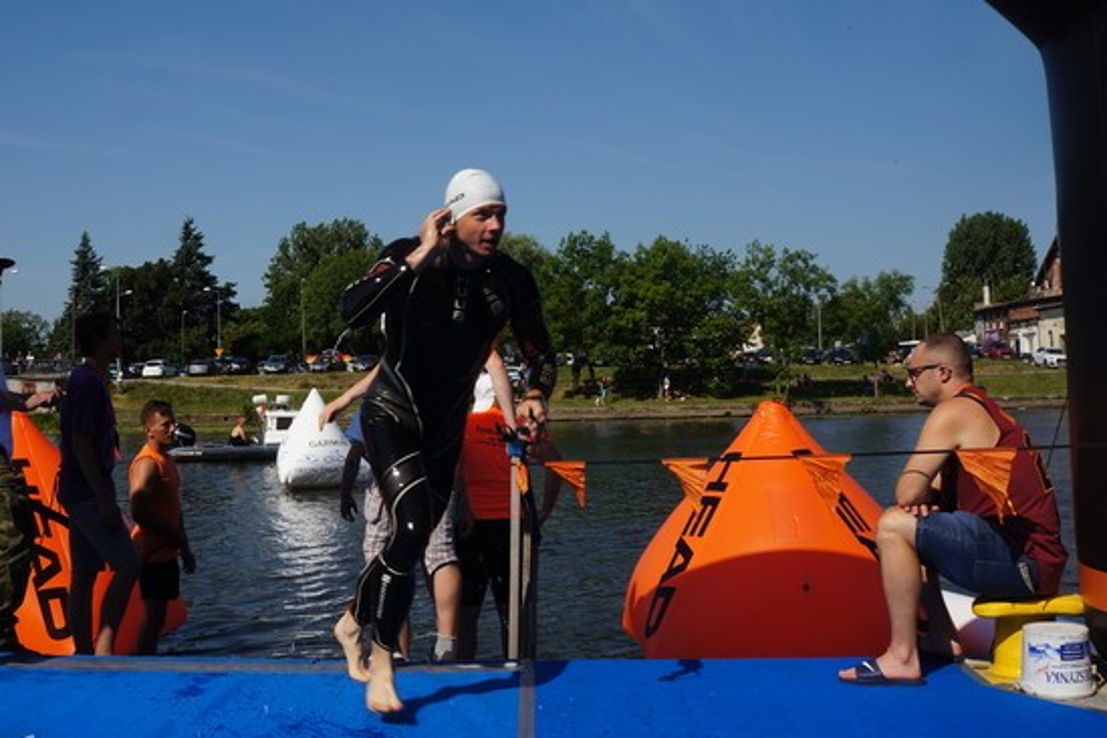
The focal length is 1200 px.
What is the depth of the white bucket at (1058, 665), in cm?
446.9
